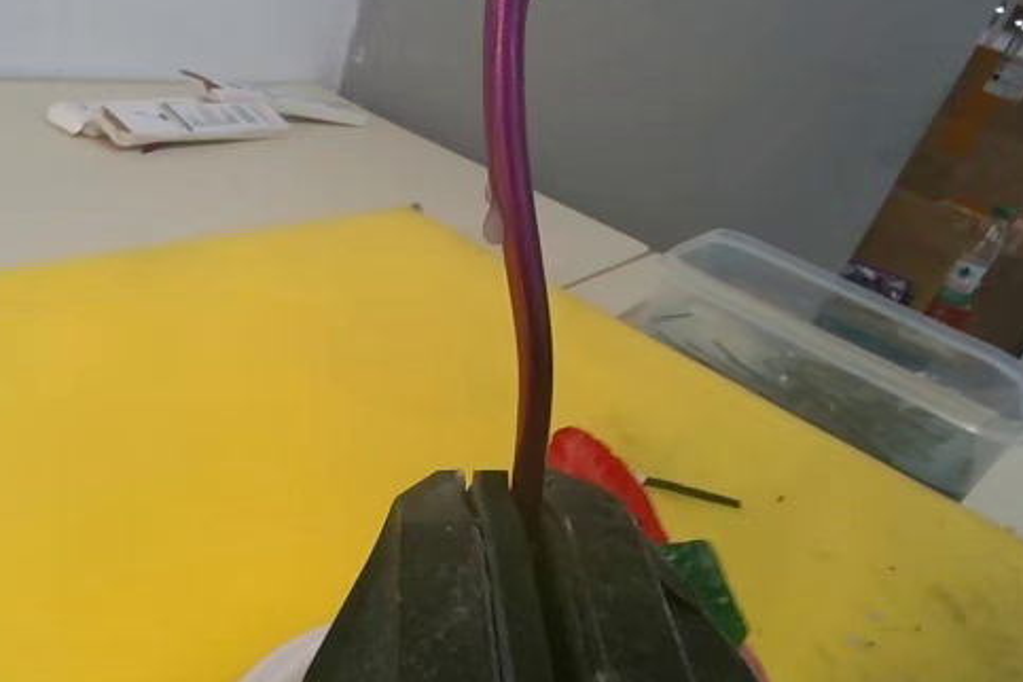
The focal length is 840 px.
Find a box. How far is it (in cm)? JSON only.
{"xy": [924, 397], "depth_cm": 42.1}
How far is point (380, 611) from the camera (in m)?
0.065
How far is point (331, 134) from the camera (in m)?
0.717
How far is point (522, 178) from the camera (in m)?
0.072
